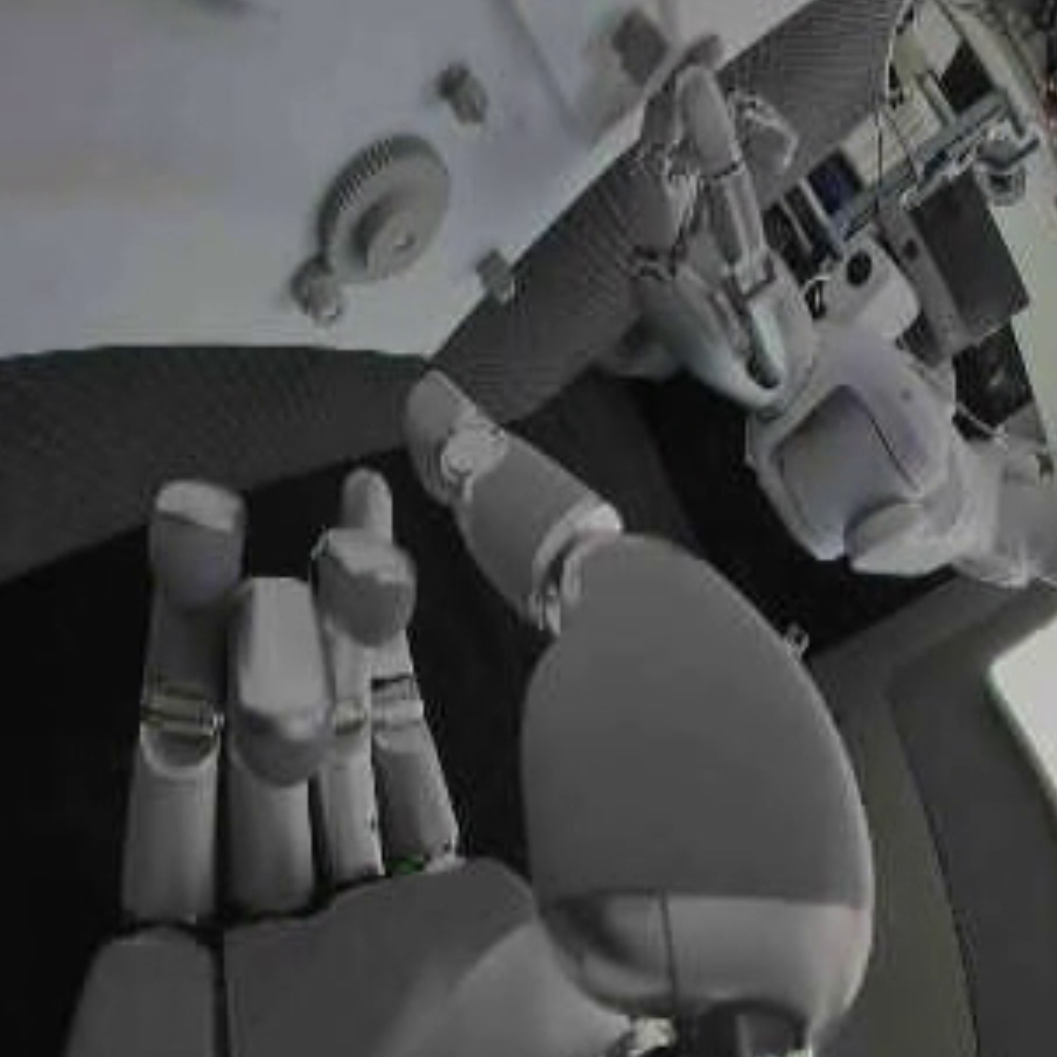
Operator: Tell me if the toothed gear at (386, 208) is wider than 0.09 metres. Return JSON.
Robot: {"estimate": false}
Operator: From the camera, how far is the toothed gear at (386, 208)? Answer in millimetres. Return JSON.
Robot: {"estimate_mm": 156}
